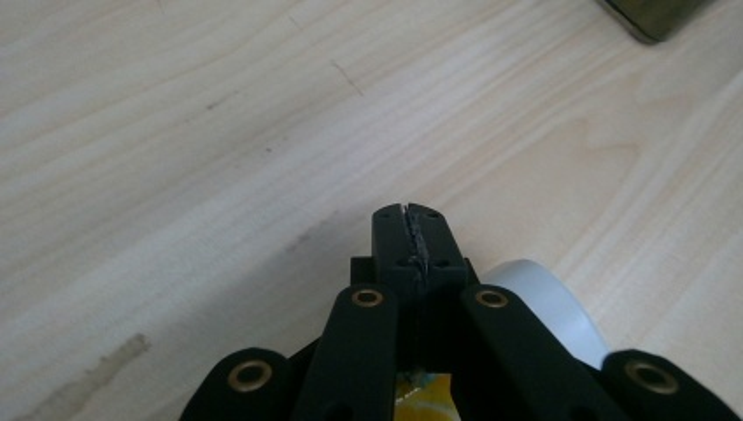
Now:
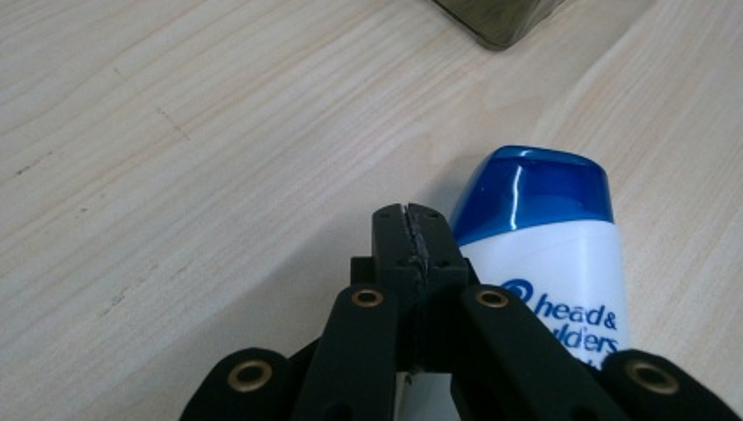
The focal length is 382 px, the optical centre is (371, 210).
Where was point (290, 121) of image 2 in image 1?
[456, 89]
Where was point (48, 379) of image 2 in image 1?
[246, 304]
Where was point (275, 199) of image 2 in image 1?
[445, 162]
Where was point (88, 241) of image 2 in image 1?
[274, 180]
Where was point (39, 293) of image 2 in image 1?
[233, 223]
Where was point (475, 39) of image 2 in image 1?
[629, 30]
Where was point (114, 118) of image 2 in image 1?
[293, 65]
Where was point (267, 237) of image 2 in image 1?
[439, 198]
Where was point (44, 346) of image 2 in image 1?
[241, 273]
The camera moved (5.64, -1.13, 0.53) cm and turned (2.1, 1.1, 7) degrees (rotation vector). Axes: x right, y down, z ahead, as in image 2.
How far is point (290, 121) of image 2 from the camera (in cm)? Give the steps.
In image 1: (456, 89)
Lens distortion: small
With the camera's turn undone = (456, 89) rotated by (-2.1, -1.1, -7) degrees = (433, 96)
Disparity in x = 433 − 290 = 143 px
Pixels from centre = 433 − 371 = 62 px
Depth = (focal length × move right − pixels from centre × move ahead) / disparity = (382 × 5.64 − 62 × 0.53) / 143 = (2154.48 − 32.86) / 143 = 2121.62 / 143 = 14.8 cm
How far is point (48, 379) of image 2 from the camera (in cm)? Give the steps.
In image 1: (246, 304)
Lens distortion: small
With the camera's turn undone = (246, 304) rotated by (-2.1, -1.1, -7) degrees = (250, 335)
Disparity in x = 250 − 48 = 202 px
Pixels from centre = 250 − 371 = -121 px
Depth = (focal length × move right − pixels from centre × move ahead) / disparity = (382 × 5.64 − (-121) × 0.53) / 202 = (2154.48 − (-64.13)) / 202 = 2218.61 / 202 = 11.0 cm
